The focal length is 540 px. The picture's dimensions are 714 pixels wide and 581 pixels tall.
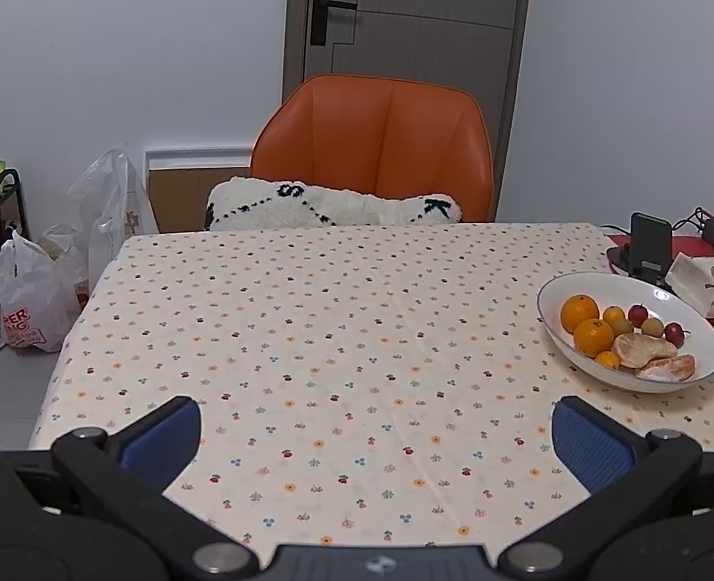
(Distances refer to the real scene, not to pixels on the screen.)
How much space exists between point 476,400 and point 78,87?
1.752m

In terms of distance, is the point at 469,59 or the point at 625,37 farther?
the point at 469,59

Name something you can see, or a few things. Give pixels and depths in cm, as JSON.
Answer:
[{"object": "orange chair", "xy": [374, 149], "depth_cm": 104.2}, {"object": "flowered tablecloth", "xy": [327, 326], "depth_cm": 52.1}, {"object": "white plate", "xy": [571, 289], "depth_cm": 55.3}]

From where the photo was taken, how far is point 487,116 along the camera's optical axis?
194.4 centimetres

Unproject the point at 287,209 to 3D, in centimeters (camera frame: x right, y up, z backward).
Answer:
(-12.5, 14.4, -95.2)

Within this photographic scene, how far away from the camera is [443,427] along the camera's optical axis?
0.405 metres

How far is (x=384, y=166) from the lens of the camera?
104.7 centimetres

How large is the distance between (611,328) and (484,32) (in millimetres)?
1623

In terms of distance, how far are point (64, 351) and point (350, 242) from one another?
0.379 meters

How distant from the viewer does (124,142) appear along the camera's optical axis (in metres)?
1.717

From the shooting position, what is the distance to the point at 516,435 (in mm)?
399

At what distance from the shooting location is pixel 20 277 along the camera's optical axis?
53.91 inches

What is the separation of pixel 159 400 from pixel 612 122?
4.723 ft

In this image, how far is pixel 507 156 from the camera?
2.010 metres

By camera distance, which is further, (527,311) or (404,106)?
(404,106)

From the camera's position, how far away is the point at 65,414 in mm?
377

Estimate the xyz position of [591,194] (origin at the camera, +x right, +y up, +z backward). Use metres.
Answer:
(0.717, 0.293, -1.515)

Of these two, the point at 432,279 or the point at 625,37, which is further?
the point at 625,37
